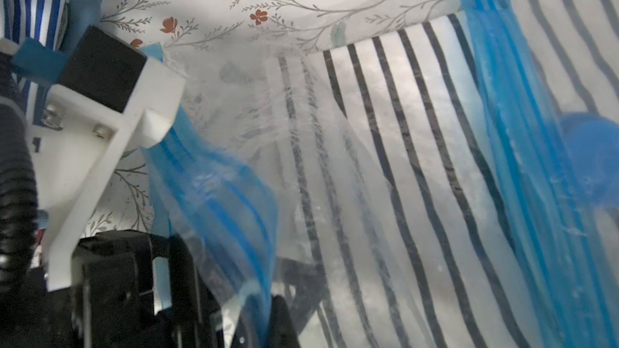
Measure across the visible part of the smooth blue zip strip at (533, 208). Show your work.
True size ~ 3.7 cm
Edges: (508, 216), (579, 196)
Apparent size = sqrt((579 - 508)**2 + (216 - 196)**2) = 74 px
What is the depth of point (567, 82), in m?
0.196
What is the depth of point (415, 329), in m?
0.162
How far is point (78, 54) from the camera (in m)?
0.116
